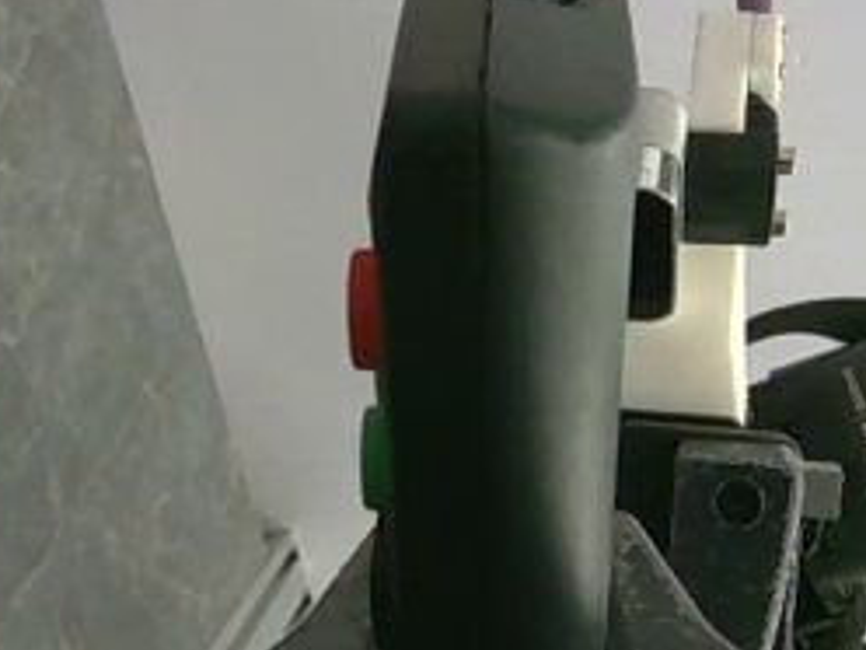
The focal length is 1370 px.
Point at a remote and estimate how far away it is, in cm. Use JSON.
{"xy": [504, 235], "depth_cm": 7.8}
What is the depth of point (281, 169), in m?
0.785
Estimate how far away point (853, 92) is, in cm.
77.6
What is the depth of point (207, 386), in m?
0.765
